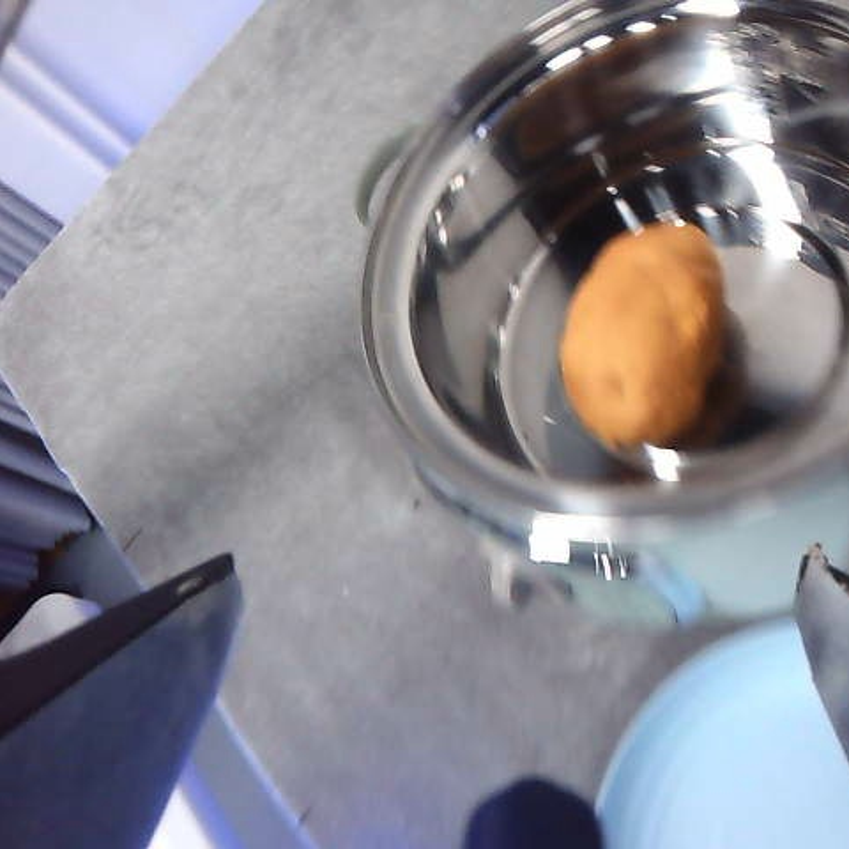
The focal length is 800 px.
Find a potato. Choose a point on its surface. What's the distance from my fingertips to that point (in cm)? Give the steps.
Where the fingertips would meet: pixel (521, 575), depth ≈ 13.4 cm
Potato: pixel (644, 335), depth ≈ 29.9 cm
Ahead = object depth − fingertip depth = 29.9 − 13.4 = 16.5 cm
Right of the fingertips ≈ 4.6 cm
Down from the fingertips ≈ -5.9 cm
Distance = √(ahead² + right² + down²) = √(16.5² + 4.6² + (-5.9)²) = 18.1 cm
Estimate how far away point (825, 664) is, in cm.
12.2
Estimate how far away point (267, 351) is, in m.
0.53
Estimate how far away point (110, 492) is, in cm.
53.8
